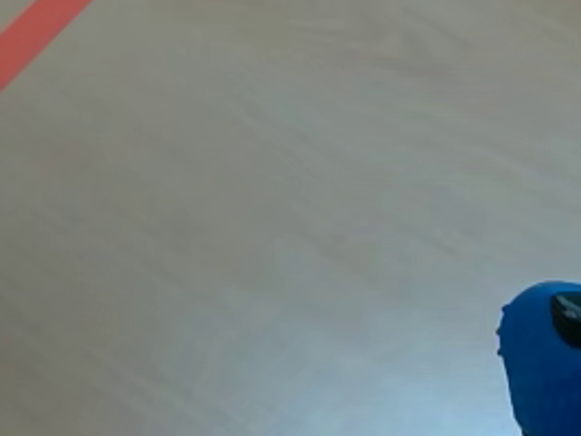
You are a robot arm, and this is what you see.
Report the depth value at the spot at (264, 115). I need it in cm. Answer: About 38.3 centimetres
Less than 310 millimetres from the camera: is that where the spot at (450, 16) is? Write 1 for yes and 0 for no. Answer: 0
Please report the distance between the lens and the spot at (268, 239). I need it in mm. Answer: About 349 millimetres
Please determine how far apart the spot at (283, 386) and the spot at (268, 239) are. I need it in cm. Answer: About 6.3 centimetres
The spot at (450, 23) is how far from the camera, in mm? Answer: About 433 millimetres
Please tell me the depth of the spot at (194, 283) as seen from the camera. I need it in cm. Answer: About 33.3 centimetres
